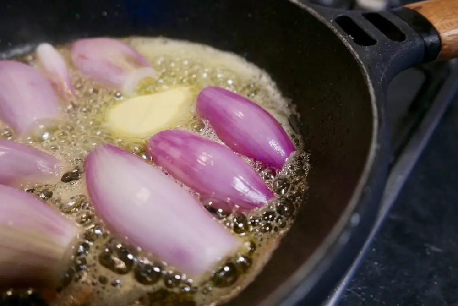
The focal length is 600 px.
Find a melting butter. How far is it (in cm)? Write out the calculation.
Location: (149, 113)
Edge pixels: (108, 126), (192, 98)
Span in pixels = √((192 − 108)² + (126 − 98)²) = 89 px
True span ≈ 3.6 cm
Distance = focal length × true span / span in pixels = 600 × 3.6 / 89 = 24.3 cm
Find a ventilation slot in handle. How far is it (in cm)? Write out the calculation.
Location: (385, 26)
Edge pixels: (365, 13), (405, 40)
Span in pixels = √((405 − 365)² + (40 − 13)²) = 48 px
True span ≈ 1.8 cm
Distance = focal length × true span / span in pixels = 600 × 1.8 / 48 = 22.5 cm
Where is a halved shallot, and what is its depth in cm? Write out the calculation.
Location: (154, 211)
Edge pixels: (85, 161), (219, 259)
Span in pixels = √((219 − 85)² + (259 − 161)²) = 166 px
True span ≈ 5.5 cm
Distance = focal length × true span / span in pixels = 600 × 5.5 / 166 = 19.9 cm
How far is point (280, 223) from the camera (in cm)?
21.3
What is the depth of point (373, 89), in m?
0.201
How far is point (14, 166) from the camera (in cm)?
21.7
